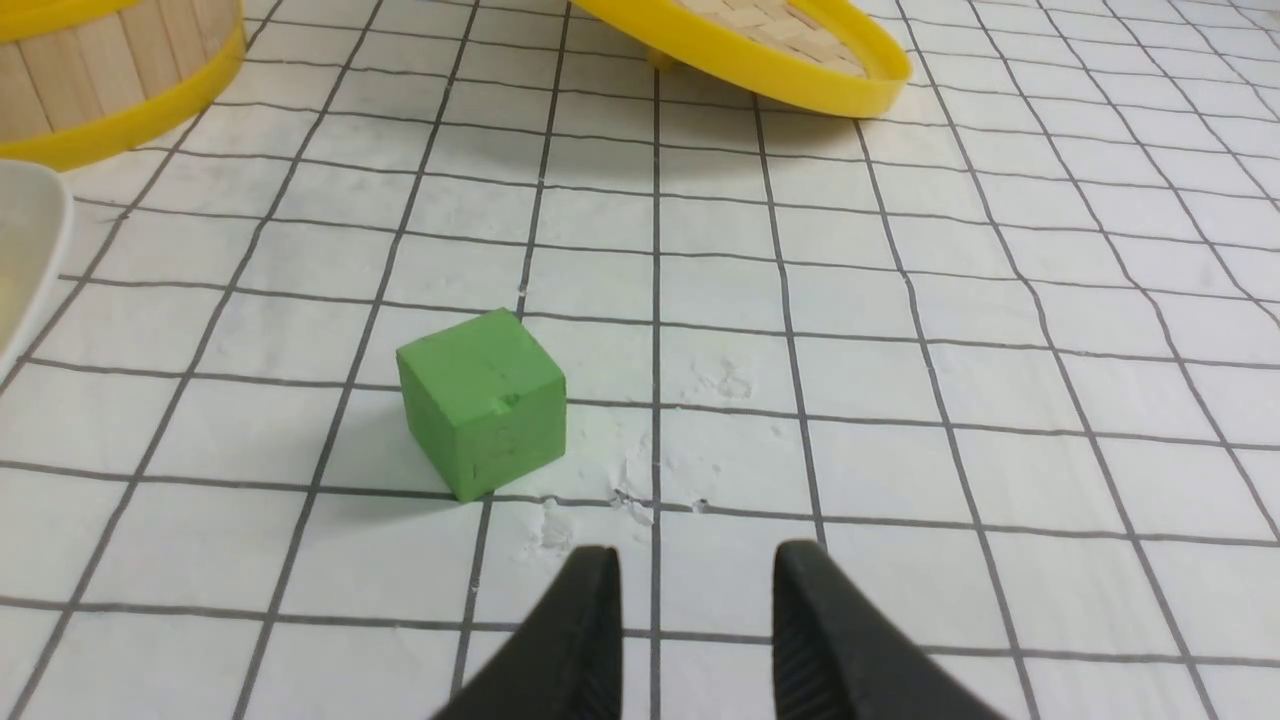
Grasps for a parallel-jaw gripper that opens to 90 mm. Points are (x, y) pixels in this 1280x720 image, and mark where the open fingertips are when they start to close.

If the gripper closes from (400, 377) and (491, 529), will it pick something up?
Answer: Yes

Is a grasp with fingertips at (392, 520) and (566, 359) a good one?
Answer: Yes

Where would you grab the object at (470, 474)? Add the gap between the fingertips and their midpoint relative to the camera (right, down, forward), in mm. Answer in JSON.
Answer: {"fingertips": [[350, 391], [625, 467]], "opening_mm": 85, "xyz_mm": [-50, 15, 263]}

